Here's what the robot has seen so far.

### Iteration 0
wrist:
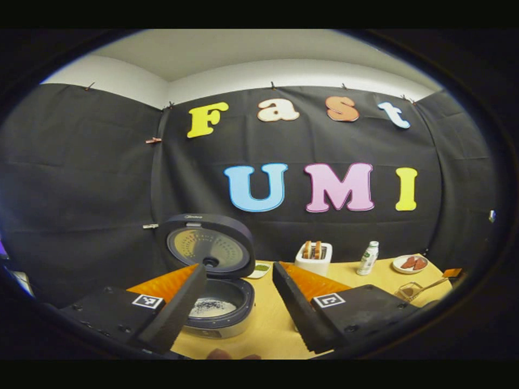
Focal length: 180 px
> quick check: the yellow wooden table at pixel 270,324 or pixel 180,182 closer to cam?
the yellow wooden table at pixel 270,324
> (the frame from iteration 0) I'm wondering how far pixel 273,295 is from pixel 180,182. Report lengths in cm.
87 cm

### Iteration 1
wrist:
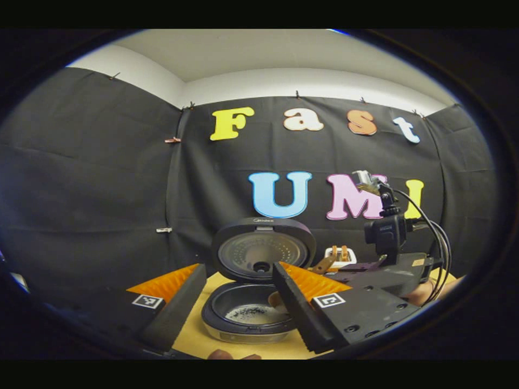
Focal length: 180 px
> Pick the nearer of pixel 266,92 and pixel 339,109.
pixel 339,109
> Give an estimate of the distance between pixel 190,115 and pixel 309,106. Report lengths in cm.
81 cm
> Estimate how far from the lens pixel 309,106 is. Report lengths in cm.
96 cm
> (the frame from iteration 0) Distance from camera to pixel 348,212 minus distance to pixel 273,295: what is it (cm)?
27 cm
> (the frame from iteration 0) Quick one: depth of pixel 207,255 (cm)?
42 cm
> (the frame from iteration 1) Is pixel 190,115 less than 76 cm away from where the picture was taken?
no
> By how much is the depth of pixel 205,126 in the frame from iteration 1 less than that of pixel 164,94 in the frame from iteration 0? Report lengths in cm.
19 cm
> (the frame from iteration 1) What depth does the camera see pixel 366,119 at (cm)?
85 cm
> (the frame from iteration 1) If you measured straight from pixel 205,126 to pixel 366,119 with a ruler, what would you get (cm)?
106 cm
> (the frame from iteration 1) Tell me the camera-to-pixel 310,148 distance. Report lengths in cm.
94 cm
